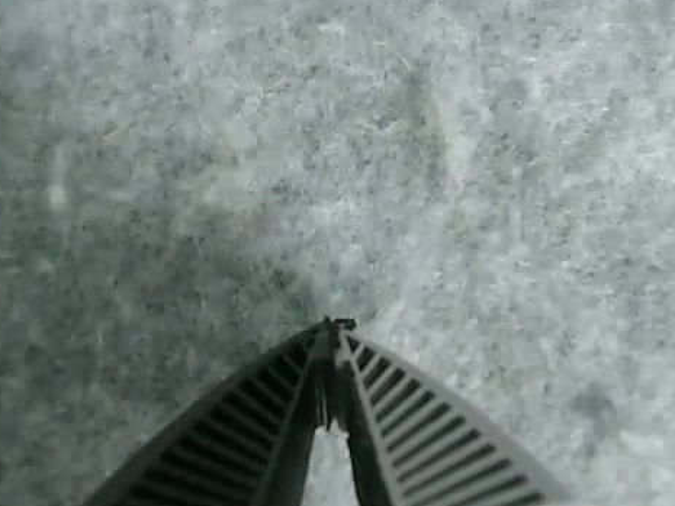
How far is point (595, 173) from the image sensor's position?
0.462 feet

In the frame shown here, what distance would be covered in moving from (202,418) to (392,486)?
0.105ft

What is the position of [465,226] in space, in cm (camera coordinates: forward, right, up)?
(14.0, 2.8, 0.6)

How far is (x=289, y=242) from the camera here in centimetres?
14.0

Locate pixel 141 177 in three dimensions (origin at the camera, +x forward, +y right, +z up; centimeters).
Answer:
(14.1, -4.1, 1.6)

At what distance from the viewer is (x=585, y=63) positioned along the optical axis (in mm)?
143

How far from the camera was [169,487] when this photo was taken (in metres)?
0.089

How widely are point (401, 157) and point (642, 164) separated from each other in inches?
2.10

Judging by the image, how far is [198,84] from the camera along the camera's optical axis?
0.470 feet

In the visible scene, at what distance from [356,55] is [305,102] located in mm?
15

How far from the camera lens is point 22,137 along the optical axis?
5.53 inches

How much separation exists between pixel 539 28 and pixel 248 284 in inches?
3.37

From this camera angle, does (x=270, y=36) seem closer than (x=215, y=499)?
No

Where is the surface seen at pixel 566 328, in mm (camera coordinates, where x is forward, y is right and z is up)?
(138, 49, -16)

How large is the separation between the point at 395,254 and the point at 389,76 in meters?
0.039

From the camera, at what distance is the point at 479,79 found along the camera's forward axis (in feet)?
0.468

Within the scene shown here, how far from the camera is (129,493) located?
3.41 inches

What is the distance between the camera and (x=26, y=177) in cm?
14.0

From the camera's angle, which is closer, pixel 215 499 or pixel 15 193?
pixel 215 499

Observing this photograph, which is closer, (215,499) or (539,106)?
(215,499)
